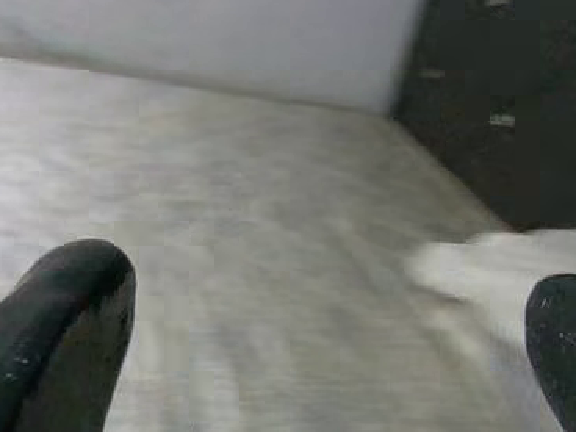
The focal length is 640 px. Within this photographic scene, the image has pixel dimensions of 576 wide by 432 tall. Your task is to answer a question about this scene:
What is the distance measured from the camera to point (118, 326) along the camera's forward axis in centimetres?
9.8

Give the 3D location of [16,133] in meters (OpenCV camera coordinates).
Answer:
(-0.407, -0.122, 0.964)

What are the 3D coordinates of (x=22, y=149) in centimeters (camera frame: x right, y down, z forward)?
(-38.6, -9.6, 93.5)

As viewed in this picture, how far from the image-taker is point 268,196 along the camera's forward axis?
0.996 meters

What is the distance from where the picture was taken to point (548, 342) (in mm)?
99

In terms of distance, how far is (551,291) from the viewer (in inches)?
3.87

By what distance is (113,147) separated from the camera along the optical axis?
39.35 inches

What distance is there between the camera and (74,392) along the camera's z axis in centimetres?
7.7

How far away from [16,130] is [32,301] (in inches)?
38.65

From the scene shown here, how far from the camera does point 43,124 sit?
101.3 cm

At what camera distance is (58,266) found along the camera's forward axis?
88 millimetres

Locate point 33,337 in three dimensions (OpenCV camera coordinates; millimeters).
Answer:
(-28, 13, 70)

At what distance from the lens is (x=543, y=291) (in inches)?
3.96
